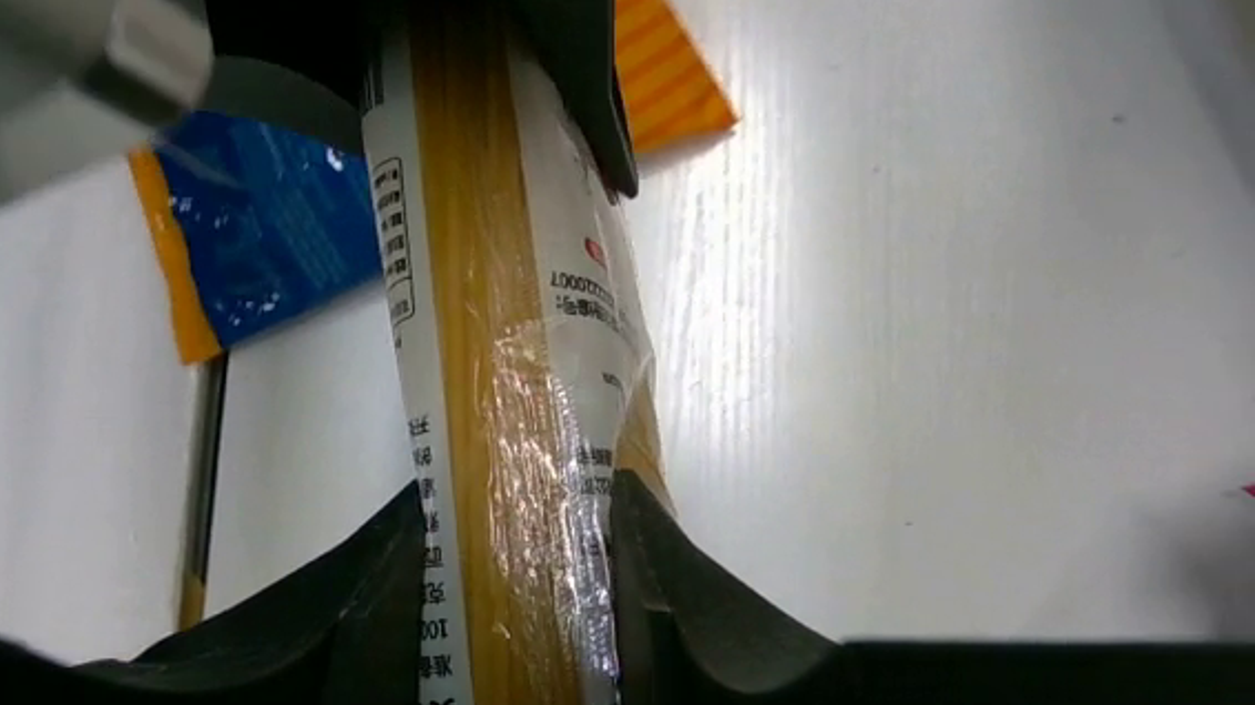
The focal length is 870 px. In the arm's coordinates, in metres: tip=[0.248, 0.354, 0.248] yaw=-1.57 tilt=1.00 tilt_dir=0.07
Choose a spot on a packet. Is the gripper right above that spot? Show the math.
Packet: pixel (504, 362)
Where the gripper would land: (531, 488)
Offset right in the picture ≈ -0.001 m
Offset up in the picture ≈ 0.018 m
Picture right, in the arm's axes = (cos(yaw), sin(yaw)) = (cos(-1.57), sin(-1.57)) = (0.001, -1.000)
Picture up, in the arm's axes = (-sin(yaw), cos(yaw)) = (1.000, 0.001)
Move = offset right * picture right + offset up * picture up = -0.001 * (0.001, -1.000) + 0.018 * (1.000, 0.001) = (0.018, 0.001) m
Goal = tip + move = (0.248, 0.354) + (0.018, 0.001) = (0.266, 0.355) m
Length of the move = sqrt(0.018^2 + 0.001^2) = 0.018 m
Lined up (within 0.02 m)? 0.018 < 0.02, so yes
